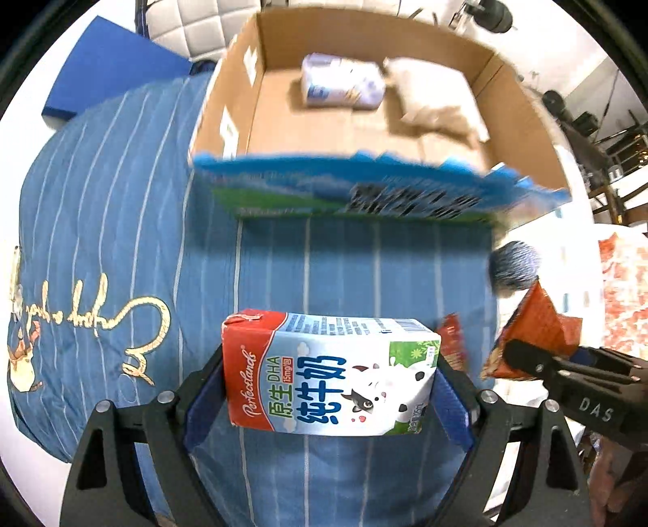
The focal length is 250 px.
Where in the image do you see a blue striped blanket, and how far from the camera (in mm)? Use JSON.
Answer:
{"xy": [121, 211], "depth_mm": 221}

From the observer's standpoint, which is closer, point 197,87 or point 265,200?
point 265,200

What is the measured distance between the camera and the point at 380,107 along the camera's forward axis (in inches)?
10.42

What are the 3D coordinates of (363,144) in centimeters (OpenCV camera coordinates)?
(4.3, -14.8, 25.4)

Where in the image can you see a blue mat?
(109, 68)

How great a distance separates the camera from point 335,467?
206 mm

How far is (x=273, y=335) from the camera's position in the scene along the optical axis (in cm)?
8.7

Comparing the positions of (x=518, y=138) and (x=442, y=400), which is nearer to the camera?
(x=442, y=400)

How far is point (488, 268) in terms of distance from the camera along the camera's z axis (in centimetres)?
24.5

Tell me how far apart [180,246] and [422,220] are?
10.08 inches

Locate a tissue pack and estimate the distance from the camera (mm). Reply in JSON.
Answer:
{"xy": [342, 87], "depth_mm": 230}

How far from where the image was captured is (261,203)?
0.206 metres

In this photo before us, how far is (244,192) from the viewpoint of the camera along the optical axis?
7.29 inches

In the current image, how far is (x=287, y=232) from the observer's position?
0.236 meters

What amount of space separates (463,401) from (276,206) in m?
0.201

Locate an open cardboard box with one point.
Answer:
(522,106)

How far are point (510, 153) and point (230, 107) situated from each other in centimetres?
32.7

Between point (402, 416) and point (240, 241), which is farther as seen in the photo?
point (240, 241)

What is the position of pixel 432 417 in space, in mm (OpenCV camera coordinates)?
(115, 155, 219)

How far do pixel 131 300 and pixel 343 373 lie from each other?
0.839 ft

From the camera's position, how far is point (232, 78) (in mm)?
171

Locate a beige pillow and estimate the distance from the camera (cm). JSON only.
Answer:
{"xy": [433, 97], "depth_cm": 21.2}
